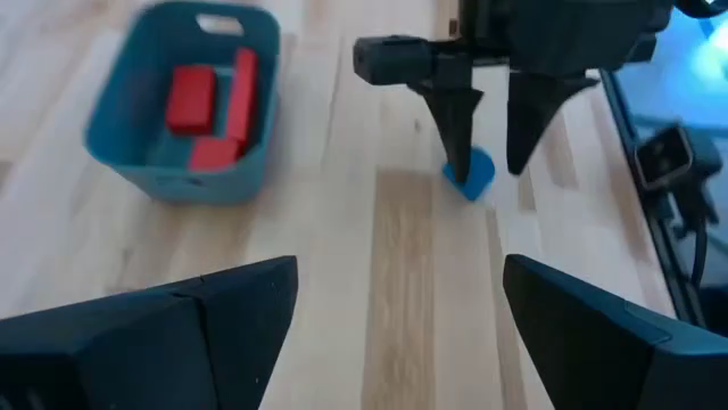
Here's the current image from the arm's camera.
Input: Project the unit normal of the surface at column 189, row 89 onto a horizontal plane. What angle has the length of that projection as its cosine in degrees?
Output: 89 degrees
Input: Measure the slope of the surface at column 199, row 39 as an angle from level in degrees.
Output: 71 degrees
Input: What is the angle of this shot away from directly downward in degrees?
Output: 28 degrees
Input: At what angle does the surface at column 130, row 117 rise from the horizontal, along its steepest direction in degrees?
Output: 83 degrees
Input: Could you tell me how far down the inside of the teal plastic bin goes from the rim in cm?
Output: 5.3 cm
